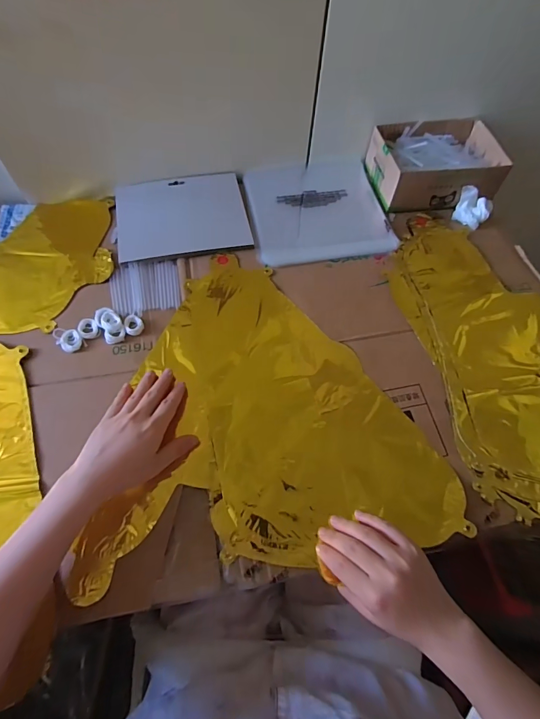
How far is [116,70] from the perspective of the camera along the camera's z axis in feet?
1.797

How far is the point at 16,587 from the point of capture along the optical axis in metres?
0.310

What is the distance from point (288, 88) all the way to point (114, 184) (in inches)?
12.60

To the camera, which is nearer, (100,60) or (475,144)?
(100,60)

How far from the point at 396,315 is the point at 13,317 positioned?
507 millimetres

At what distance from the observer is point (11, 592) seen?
1.009 ft

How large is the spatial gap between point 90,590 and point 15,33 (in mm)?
635

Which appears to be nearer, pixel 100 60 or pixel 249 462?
pixel 249 462

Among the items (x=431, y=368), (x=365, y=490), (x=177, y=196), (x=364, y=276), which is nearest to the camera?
(x=365, y=490)

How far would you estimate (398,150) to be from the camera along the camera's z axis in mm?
620

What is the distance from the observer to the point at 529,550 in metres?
0.657

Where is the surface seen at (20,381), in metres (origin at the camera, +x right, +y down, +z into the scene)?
(-0.297, 0.026, 0.458)

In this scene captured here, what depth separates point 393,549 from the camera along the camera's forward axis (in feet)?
1.159

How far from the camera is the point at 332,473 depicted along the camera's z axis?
0.430 meters

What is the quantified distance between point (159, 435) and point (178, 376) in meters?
0.096

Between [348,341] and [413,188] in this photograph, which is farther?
[413,188]

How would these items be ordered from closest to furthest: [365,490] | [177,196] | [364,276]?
[365,490] → [364,276] → [177,196]

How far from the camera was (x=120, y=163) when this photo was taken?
0.612 metres

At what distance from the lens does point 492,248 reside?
1.951ft

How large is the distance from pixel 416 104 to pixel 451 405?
0.579 meters

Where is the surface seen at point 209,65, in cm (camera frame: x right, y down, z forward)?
(-9.2, -44.7, 58.4)

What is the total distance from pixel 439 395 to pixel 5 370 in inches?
20.75

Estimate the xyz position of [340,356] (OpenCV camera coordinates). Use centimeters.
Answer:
(9.0, -0.4, 48.9)
